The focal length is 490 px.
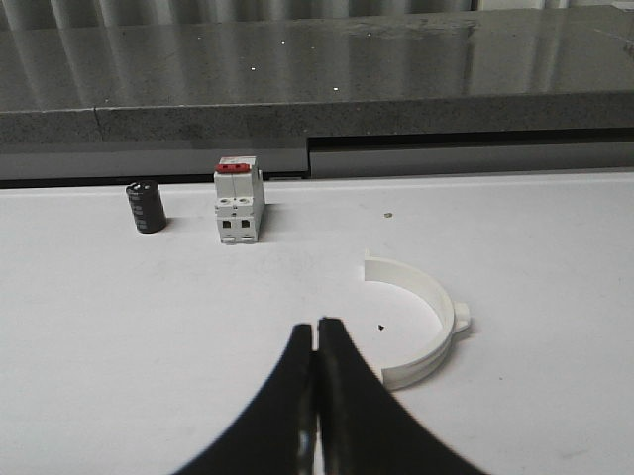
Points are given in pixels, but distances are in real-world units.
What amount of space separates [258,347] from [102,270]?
18.1 centimetres

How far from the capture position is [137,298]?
40.7 cm

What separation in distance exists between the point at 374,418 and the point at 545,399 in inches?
10.97

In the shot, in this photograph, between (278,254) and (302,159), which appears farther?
(302,159)

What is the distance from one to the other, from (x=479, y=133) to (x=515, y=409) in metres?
0.358

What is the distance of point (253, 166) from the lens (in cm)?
46.2

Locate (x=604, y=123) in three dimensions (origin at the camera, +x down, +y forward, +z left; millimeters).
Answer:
(-109, 522, -308)

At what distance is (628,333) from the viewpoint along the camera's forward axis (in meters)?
0.349

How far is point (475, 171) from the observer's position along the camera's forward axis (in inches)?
23.03

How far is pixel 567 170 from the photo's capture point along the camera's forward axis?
57.4cm

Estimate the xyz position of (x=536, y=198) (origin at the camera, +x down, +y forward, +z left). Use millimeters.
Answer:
(-29, 522, -236)

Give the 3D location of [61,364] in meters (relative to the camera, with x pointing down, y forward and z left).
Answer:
(0.098, 0.347, 0.178)

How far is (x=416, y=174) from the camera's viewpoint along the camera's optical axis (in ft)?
1.933

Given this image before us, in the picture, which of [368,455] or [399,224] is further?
[399,224]

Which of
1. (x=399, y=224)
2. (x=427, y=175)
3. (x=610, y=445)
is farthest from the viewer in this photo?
(x=427, y=175)

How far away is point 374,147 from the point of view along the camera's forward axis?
0.579m

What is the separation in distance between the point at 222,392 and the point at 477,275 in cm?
23.0

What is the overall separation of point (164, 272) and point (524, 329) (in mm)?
298

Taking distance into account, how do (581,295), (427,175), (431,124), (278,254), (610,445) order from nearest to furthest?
(610,445) < (581,295) < (278,254) < (431,124) < (427,175)

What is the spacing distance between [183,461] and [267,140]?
372mm

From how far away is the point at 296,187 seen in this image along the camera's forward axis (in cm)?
56.9

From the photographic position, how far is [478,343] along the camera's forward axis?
13.67 inches

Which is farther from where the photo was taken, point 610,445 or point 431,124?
point 431,124
